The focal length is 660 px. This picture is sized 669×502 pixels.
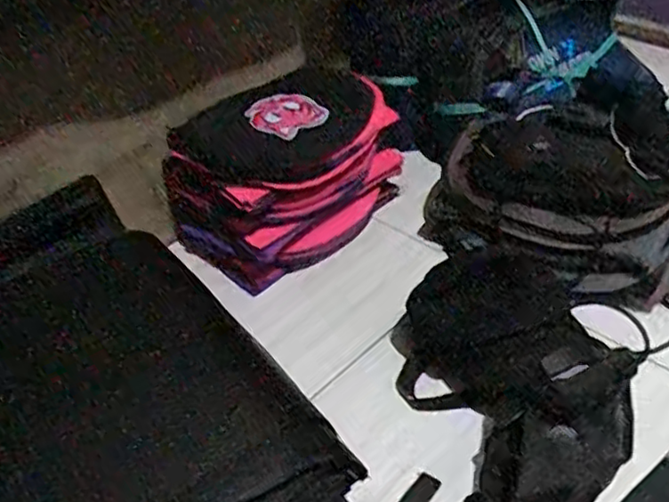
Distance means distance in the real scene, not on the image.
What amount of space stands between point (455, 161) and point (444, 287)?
248 millimetres

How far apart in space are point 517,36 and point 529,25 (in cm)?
3.4

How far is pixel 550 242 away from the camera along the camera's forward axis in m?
0.861

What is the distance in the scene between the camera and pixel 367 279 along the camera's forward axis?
982 millimetres

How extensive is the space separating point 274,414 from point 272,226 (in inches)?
17.78

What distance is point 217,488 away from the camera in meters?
0.514

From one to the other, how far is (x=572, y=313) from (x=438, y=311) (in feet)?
0.534

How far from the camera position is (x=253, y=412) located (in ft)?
1.693

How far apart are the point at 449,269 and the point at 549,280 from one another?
0.126 m

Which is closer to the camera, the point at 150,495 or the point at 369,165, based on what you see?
the point at 150,495

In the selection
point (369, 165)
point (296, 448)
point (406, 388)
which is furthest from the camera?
point (369, 165)

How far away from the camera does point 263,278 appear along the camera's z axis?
1.010 m

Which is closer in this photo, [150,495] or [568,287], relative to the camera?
[150,495]

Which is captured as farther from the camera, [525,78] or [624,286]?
[525,78]

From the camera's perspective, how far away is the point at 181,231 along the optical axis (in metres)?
1.055

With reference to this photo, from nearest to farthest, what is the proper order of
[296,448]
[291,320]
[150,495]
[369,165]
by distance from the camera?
[150,495]
[296,448]
[291,320]
[369,165]

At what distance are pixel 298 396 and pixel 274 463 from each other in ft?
0.188

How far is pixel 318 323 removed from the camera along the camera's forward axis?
91.3 centimetres

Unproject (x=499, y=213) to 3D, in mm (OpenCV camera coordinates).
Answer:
(220, -50, 881)

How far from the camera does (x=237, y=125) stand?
99.7 cm

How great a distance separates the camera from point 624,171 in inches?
35.26

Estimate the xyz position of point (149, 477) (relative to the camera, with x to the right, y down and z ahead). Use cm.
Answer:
(-13.5, 16.5, 48.1)

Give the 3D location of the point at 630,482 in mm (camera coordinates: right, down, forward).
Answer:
(298, 234, 667)
